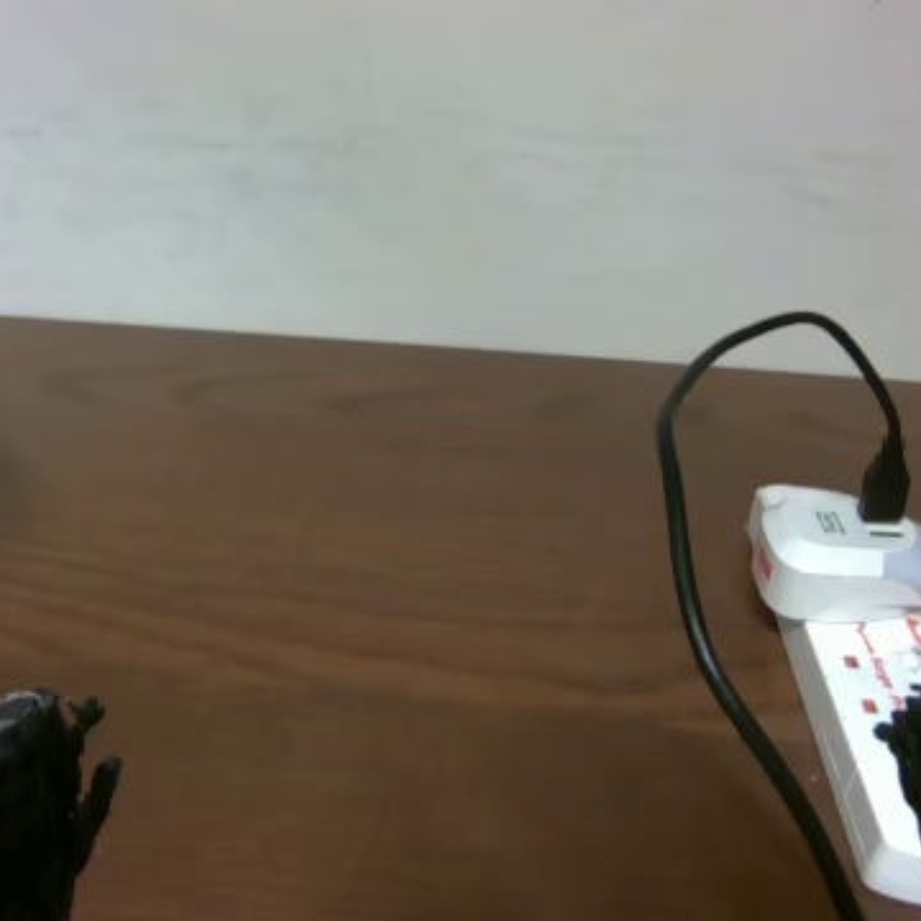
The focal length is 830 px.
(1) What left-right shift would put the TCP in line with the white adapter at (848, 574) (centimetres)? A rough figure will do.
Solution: Probably 14 centimeters right.
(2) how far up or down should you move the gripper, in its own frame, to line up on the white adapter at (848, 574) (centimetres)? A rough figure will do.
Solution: The gripper should go 10 centimeters down.
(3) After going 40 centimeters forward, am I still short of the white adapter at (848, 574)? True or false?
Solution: false
